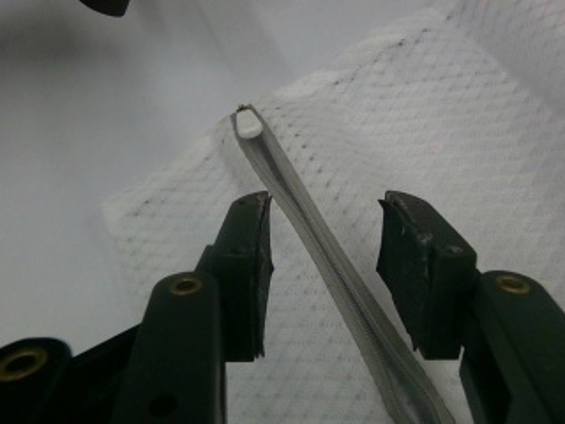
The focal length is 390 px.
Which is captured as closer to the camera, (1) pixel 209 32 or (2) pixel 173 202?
(2) pixel 173 202

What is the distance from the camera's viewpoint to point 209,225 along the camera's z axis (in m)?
0.174

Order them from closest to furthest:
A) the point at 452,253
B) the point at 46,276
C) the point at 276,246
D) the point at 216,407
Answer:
the point at 216,407, the point at 452,253, the point at 276,246, the point at 46,276

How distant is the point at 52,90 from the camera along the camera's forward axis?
0.772 ft

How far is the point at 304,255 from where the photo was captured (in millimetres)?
156

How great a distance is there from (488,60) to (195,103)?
0.472ft

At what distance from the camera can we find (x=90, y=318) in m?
0.173

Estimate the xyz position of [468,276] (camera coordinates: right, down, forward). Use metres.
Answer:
(0.035, 0.012, 0.071)

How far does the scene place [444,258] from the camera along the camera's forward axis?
0.233ft

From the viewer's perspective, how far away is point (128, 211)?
18.8 centimetres

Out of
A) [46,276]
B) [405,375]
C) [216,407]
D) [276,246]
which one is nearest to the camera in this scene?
[216,407]

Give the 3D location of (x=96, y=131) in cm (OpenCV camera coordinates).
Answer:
(-10.1, -4.4, 21.4)

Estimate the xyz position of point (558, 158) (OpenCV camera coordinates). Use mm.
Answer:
(107, -21, 142)

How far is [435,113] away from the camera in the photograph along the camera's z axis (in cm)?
16.5

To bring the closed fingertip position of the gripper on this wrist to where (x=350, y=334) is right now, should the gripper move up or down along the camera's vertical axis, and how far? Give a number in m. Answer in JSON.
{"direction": "down", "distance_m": 0.039}

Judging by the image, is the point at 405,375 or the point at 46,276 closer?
the point at 405,375

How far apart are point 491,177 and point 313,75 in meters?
0.098

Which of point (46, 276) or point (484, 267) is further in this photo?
point (46, 276)

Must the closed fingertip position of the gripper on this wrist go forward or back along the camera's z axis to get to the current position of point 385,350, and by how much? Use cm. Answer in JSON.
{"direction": "forward", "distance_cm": 2.2}

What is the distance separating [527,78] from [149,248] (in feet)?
0.597

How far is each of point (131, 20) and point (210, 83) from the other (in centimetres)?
8.2

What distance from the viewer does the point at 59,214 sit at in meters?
0.200

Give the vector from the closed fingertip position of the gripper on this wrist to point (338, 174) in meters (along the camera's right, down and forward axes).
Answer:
(0.009, -0.023, 0.052)

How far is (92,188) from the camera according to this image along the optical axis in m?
0.200

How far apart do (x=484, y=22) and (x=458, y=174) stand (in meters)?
0.080

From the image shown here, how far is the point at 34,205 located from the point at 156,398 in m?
0.199

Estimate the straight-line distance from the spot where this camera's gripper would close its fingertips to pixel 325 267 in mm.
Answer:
43
